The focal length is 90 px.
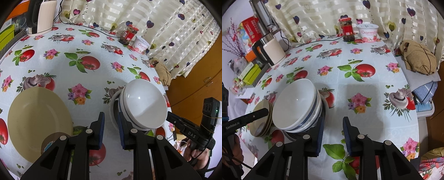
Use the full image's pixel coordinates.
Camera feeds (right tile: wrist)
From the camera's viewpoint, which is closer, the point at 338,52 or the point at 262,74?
the point at 338,52

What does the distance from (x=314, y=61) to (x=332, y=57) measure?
84 mm

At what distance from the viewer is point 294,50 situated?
23.24 inches

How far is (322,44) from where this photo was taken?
506mm

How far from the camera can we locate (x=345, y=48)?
394 mm

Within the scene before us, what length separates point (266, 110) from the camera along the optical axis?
0.520 ft

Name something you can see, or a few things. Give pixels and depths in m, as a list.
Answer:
- kettle (270, 53): 0.446 m
- yoghurt tub (368, 33): 0.350 m
- red-lidded jar (347, 30): 0.379 m

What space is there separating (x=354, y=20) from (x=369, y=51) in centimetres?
27.9

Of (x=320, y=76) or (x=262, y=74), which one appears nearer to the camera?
(x=320, y=76)

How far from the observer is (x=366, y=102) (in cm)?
20.9

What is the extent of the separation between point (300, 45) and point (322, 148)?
70.4 centimetres

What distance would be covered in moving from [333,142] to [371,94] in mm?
148

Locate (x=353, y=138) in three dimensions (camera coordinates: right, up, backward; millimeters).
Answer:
(20, -46, -74)

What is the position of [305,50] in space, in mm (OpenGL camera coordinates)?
(-168, 246, -506)

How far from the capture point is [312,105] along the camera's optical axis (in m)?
0.131

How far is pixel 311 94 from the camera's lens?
0.178 m

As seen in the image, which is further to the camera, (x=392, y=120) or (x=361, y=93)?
(x=361, y=93)

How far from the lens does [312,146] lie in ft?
0.214
